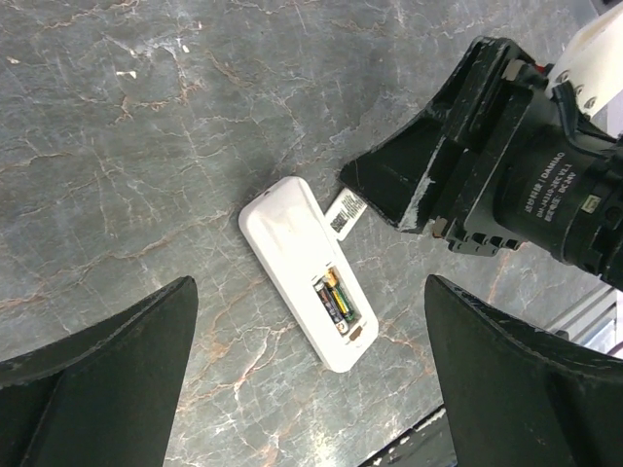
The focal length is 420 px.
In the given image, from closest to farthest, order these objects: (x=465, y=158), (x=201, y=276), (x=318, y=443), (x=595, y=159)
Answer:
1. (x=595, y=159)
2. (x=465, y=158)
3. (x=201, y=276)
4. (x=318, y=443)

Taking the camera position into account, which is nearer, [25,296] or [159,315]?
[159,315]

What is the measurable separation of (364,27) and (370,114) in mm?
59

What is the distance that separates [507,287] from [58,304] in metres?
0.409

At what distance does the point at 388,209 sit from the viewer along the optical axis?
0.791ft

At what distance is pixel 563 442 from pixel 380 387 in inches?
10.90

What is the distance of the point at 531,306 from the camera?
1.572 ft

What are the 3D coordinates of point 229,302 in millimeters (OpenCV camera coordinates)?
(-47, 39, 242)

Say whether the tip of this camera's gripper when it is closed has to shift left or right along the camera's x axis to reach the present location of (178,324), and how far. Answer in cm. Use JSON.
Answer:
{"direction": "left", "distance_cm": 4.0}

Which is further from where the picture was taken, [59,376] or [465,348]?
[465,348]

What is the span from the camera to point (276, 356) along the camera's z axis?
0.871 ft

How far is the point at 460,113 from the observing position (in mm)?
196

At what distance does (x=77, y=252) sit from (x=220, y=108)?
0.339ft

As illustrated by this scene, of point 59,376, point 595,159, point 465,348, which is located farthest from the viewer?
point 595,159

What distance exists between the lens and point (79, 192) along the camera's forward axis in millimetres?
191

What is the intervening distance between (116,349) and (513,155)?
0.603ft

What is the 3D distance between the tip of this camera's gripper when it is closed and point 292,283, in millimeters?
98

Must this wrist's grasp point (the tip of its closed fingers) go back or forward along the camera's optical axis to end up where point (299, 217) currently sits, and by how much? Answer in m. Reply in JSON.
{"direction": "forward", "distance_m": 0.095}

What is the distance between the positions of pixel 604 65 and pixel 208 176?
0.202 metres

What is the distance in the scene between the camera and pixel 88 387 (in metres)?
0.077

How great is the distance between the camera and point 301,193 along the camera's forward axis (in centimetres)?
24.5

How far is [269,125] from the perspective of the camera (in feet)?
0.819

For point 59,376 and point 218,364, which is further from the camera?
point 218,364

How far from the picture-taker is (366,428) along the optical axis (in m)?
0.323

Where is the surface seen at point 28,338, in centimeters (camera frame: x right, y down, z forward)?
(-12.4, 4.6, 18.4)

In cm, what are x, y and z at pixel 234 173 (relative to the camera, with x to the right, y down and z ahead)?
(-4.4, -3.4, 23.8)

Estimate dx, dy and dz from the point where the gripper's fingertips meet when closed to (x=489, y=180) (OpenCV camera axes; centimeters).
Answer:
(8.4, -4.4, 4.8)
